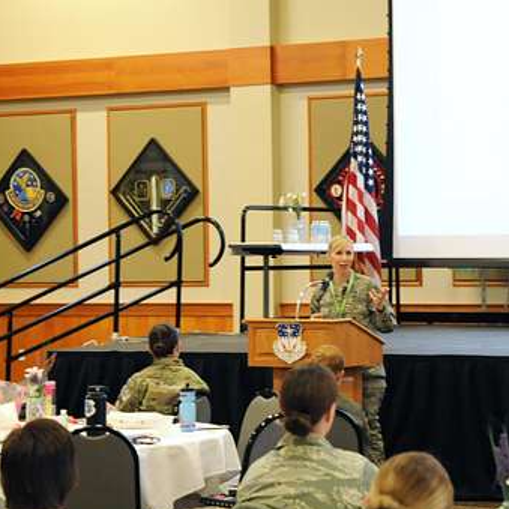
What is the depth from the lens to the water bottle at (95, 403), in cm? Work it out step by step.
Edge pixels: (97, 385), (95, 426)
Real size parallel to the image plane ≈ 18.1 cm
Size in the image = sqrt((97 - 95)^2 + (426 - 385)^2) = 41 px
Focal length ≈ 1220 px
Depth = focal length * real size / size in the image = 1220 * 18.1 / 41 = 538.6 cm
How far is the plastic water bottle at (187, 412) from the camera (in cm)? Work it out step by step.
Edge pixels: (187, 388), (187, 431)
Real size parallel to the image plane ≈ 20.6 cm
Size in the image = 431 - 388 = 43 px
Depth = focal length * real size / size in the image = 1220 * 20.6 / 43 = 584.5 cm
